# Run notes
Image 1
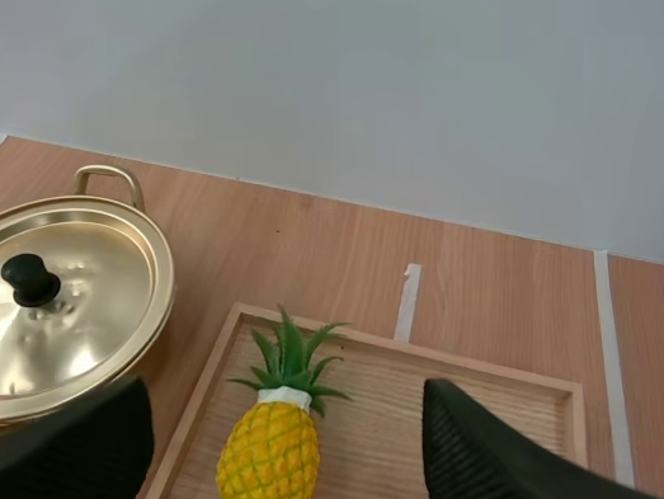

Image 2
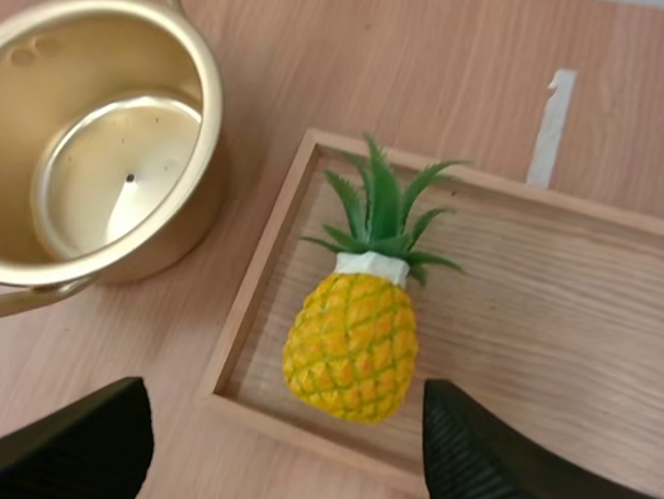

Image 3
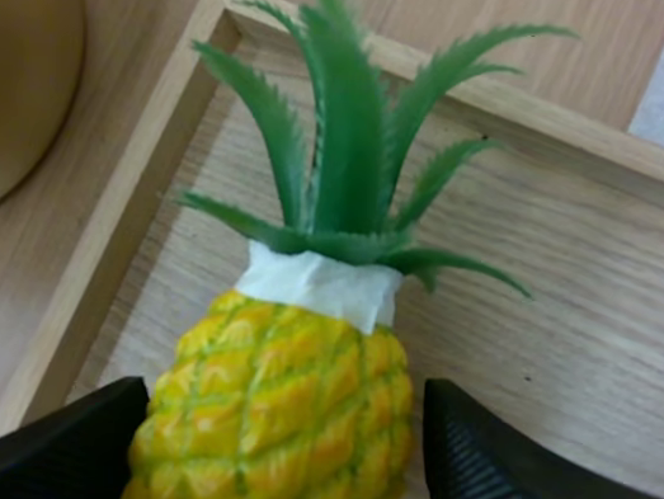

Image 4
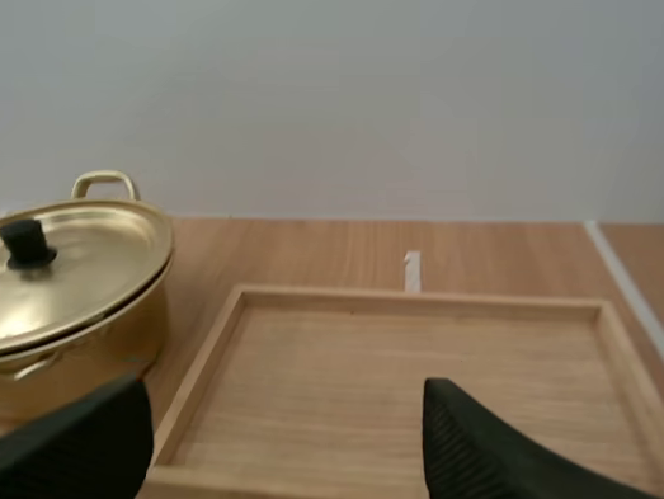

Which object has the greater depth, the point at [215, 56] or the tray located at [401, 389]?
the point at [215, 56]
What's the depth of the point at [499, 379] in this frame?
29.2 cm
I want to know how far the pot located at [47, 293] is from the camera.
28.0 cm
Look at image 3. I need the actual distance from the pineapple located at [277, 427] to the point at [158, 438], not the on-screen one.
2.2 cm
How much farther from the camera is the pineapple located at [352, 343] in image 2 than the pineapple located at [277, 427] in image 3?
11.8 cm
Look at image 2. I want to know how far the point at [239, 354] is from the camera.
26.1 cm
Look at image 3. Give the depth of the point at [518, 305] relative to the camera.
13.0 cm
